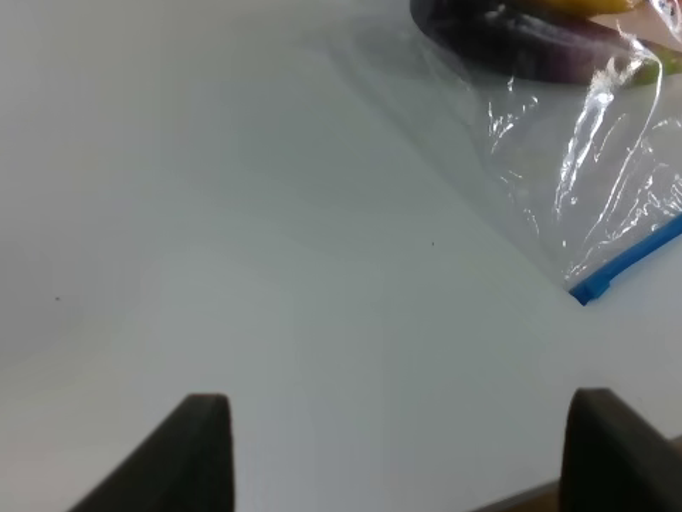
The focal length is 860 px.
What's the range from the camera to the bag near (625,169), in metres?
I'd estimate 0.485 metres.
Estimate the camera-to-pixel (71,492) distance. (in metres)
Close to 0.100 metres.
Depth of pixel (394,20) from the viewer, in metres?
The camera is 0.539 metres from pixel (394,20).
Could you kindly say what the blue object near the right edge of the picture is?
A plastic bag's zip slider
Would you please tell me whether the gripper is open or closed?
It is open.
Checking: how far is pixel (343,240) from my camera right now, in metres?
Somewhere near 0.451 metres.
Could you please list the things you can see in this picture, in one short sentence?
A clear plastic bag with a blue zip slider, a dark purple item and a yellow item sit on a white surface, with two dark gripper fingers in front.
